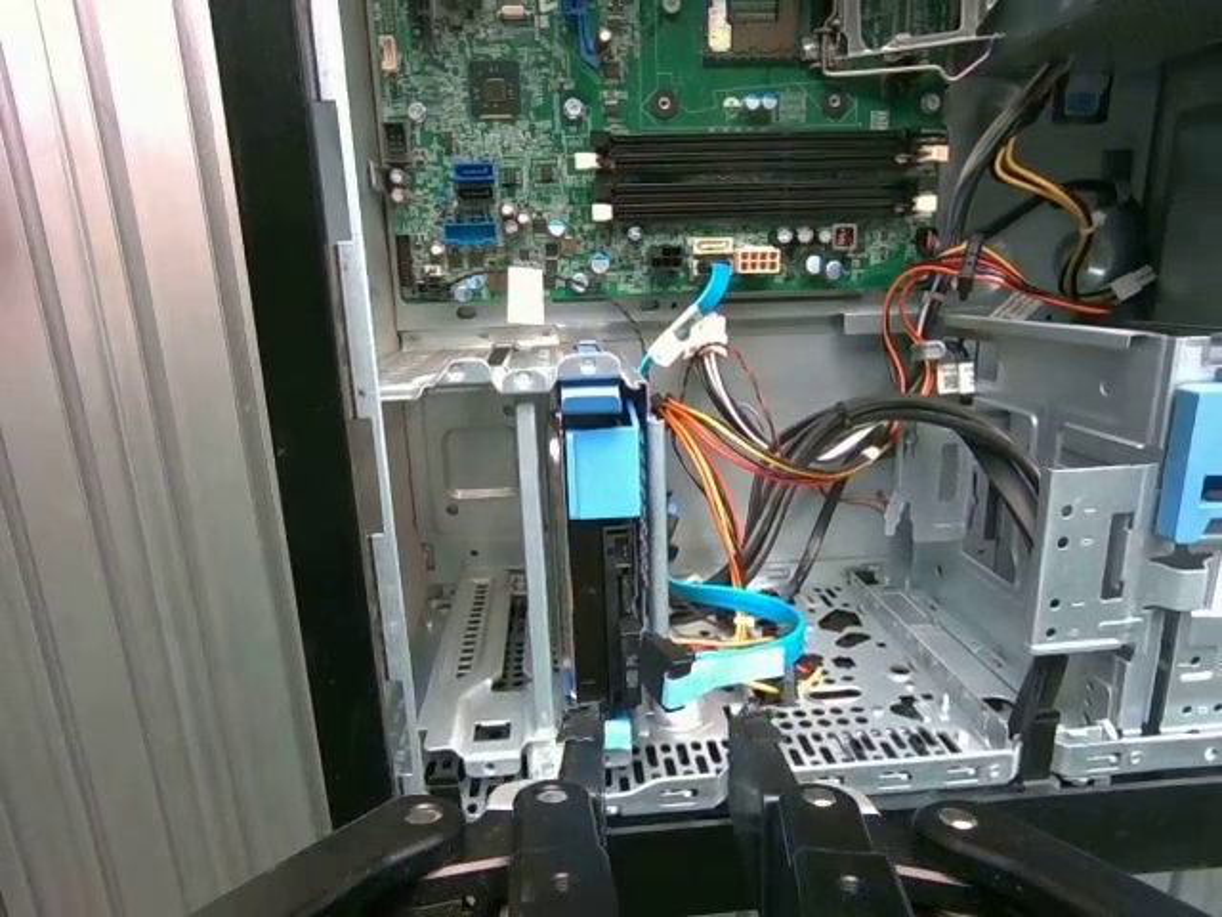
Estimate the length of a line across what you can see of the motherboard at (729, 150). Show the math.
Actual size ≈ 24.3 cm
Edge pixels: (384, 150), (944, 150)
Size in the image = 944 - 384 = 560 px
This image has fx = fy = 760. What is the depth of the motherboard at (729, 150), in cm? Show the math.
Depth = focal length × actual size / size in the image = 760 × 24.3 / 560 = 33.0 cm
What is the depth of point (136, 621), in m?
0.389
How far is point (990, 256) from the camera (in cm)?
32.4
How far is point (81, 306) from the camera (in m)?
0.349
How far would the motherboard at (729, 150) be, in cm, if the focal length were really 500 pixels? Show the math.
Depth = focal length × actual size / size in the image = 500 × 24.3 / 560 = 21.7 cm
